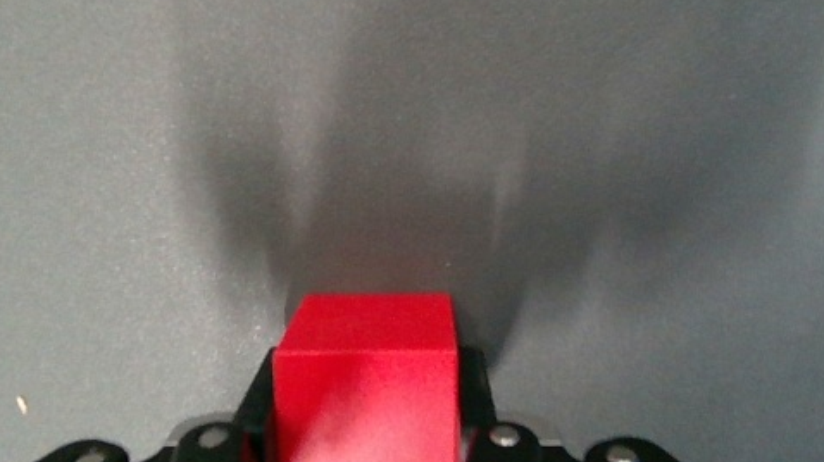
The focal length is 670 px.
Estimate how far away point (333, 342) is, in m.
0.133
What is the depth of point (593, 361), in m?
0.161
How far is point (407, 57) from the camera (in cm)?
14.1
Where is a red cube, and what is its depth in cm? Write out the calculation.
Pixel: (362, 362)
Edge pixels: (277, 409), (458, 406)
Size in the image = sqrt((458 - 277)^2 + (409 - 406)^2) = 181 px
Physical size ≈ 3.5 cm
Depth = focal length * physical size / size in the image = 670 * 3.5 / 181 = 13.0 cm
